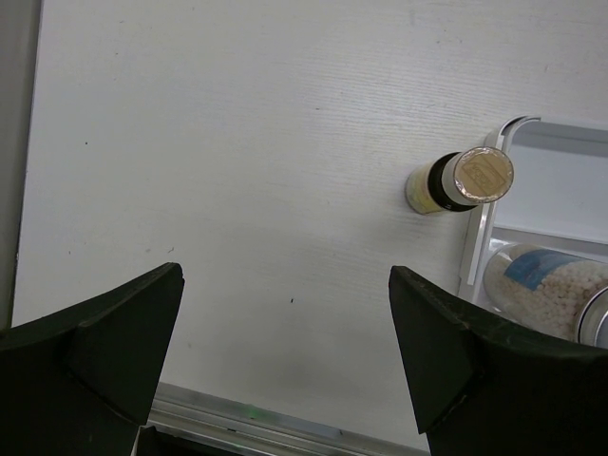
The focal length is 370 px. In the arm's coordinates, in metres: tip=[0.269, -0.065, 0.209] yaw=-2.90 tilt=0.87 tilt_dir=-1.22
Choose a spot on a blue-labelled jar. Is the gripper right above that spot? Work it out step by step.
Blue-labelled jar: at (546, 285)
Going straight down, the gripper lands at: (321, 245)
Offset right in the image ≈ 0.141 m
Offset up in the image ≈ -0.017 m
Image right, in the arm's axes = (cos(yaw), sin(yaw)) = (cos(-2.90), sin(-2.90)) = (-0.971, -0.239)
Image up, in the arm's axes = (-sin(yaw), cos(yaw)) = (0.239, -0.971)
Move = offset right × image right + offset up × image up = 0.141 × (-0.971, -0.239) + (-0.017) × (0.239, -0.971) = (-0.141, -0.017) m
New position = tip + move = (0.269, -0.065) + (-0.141, -0.017) = (0.128, -0.082) m
Length of the move = √((-0.141)² + (-0.017)²) = 0.142 m
Lined up (within 0.02 m)? 0.142 ≥ 0.02, so no
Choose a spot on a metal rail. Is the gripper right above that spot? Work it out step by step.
Metal rail: at (247, 418)
Going straight down, the gripper lands at: (321, 245)
Offset right in the image ≈ -0.079 m
Offset up in the image ≈ -0.182 m
Image right, in the arm's axes = (cos(yaw), sin(yaw)) = (cos(-2.90), sin(-2.90)) = (-0.971, -0.239)
Image up, in the arm's axes = (-sin(yaw), cos(yaw)) = (0.239, -0.971)
Move = offset right × image right + offset up × image up = -0.079 × (-0.971, -0.239) + (-0.182) × (0.239, -0.971) = (0.033, 0.196) m
New position = tip + move = (0.269, -0.065) + (0.033, 0.196) = (0.302, 0.131) m
Length of the move = √(0.033² + 0.196²) = 0.199 m
Lined up (within 0.02 m)? 0.199 ≥ 0.02, so no
